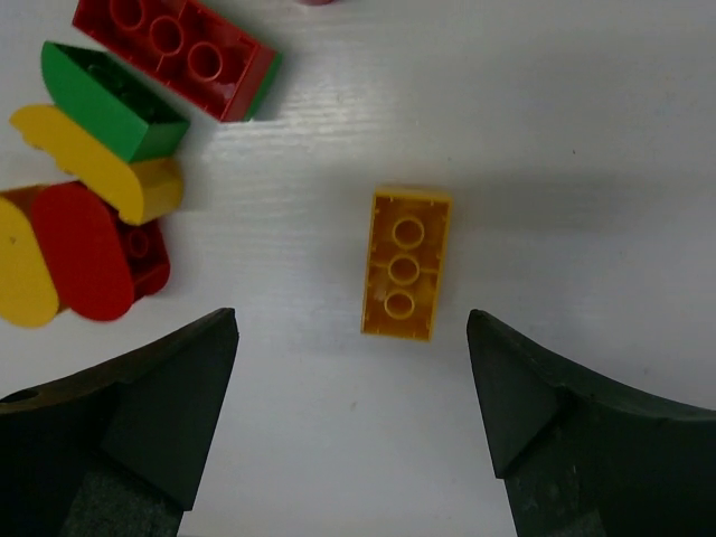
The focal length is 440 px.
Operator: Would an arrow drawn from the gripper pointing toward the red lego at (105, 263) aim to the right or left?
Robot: left
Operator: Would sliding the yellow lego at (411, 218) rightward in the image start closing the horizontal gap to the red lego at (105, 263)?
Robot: no
